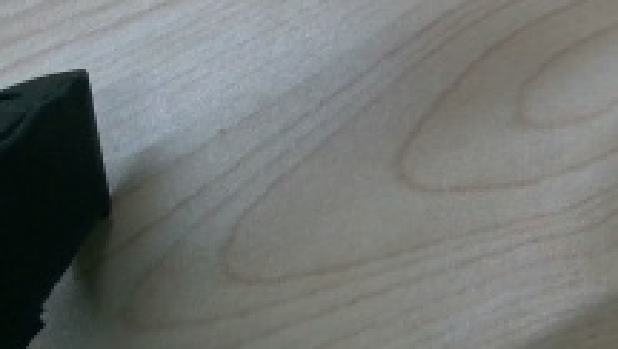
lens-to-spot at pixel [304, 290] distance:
94 millimeters
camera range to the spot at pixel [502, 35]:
102 millimeters
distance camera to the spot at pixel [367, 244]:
95 millimeters
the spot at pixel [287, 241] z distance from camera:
96 millimeters
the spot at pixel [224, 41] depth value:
106 millimeters
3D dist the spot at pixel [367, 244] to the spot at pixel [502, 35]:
42 millimeters
